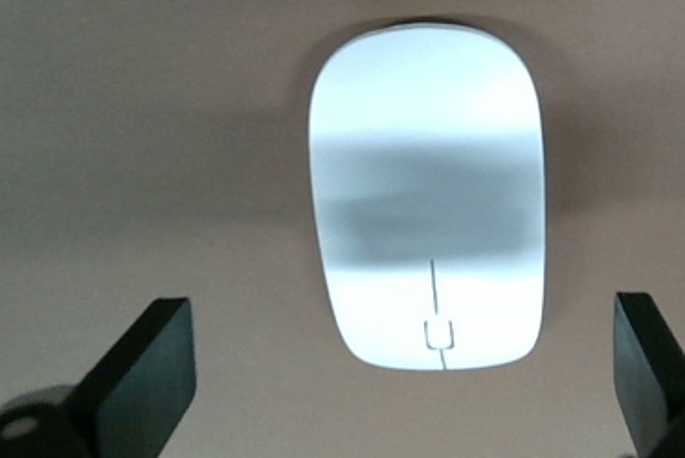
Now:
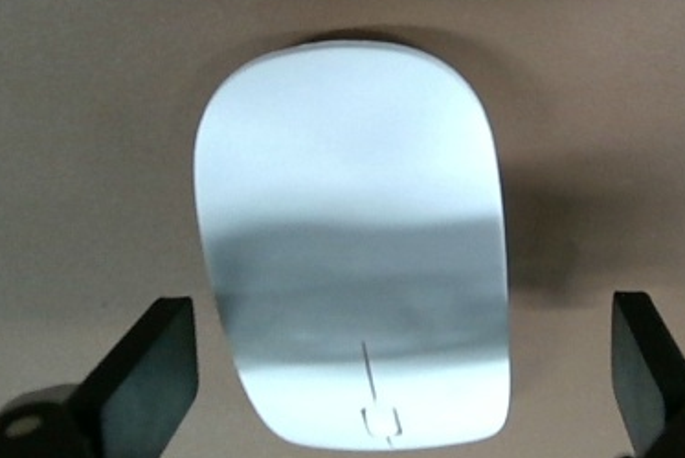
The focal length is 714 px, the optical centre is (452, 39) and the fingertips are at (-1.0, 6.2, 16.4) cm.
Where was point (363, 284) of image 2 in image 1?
[435, 210]
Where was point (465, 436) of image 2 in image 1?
[502, 357]
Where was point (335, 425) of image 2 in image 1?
[400, 334]
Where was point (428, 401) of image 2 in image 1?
[479, 311]
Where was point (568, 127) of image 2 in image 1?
[592, 95]
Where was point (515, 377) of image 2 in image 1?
[545, 305]
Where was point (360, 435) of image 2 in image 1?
[421, 348]
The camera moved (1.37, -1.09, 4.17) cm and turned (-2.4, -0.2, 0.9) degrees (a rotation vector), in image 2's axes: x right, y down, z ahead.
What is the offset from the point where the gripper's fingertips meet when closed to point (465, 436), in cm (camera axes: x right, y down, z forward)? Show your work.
In image 1: (502, 357)
Lens distortion: small
Without the rotation = (502, 357) rotated by (2.4, 0.2, -0.9) degrees = (508, 321)
Disparity in y = 321 − 436 = -115 px
Pixels from centre = 321 − 39 = 282 px
Depth = (focal length × move down − pixels from centre × move ahead) / disparity = (714 × (-1.09) − 282 × 4.17) / (-115) = (-778.26 − 1175.94) / (-115) = -1954.2 / (-115) = 17.0 cm
Right of the camera = (x − centre x) × depth / focal length = (465 − 452) × 17.0 / 714 = 0.3 cm
Down from the camera = (y − centre y) × depth / focal length = (436 − 39) × 17.0 / 714 = 9.5 cm
Offset = (right, down, depth) − fingertips = (0.3, 9.5, 17.0) − (-1.0, 6.2, 16.4) = (1.3, 3.3, 0.6) cm
Between the fingers? no
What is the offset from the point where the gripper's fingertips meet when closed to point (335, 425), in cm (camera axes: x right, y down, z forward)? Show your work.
In image 1: (400, 334)
Lens distortion: small
Without the rotation = (400, 334) rotated by (2.4, 0.2, -0.9) degrees = (408, 300)
Disparity in y = 300 − 425 = -125 px
Pixels from centre = 300 − 39 = 261 px
Depth = (focal length × move down − pixels from centre × move ahead) / disparity = (714 × (-1.09) − 261 × 4.17) / (-125) = (-778.26 − 1088.37) / (-125) = -1866.63 / (-125) = 14.9 cm
Right of the camera = (x − centre x) × depth / focal length = (335 − 452) × 14.9 / 714 = -2.4 cm
Down from the camera = (y − centre y) × depth / focal length = (425 − 39) × 14.9 / 714 = 8.1 cm
Offset = (right, down, depth) − fingertips = (-2.4, 8.1, 14.9) − (-1.0, 6.2, 16.4) = (-1.4, 1.9, -1.5) cm
Between the fingers? no
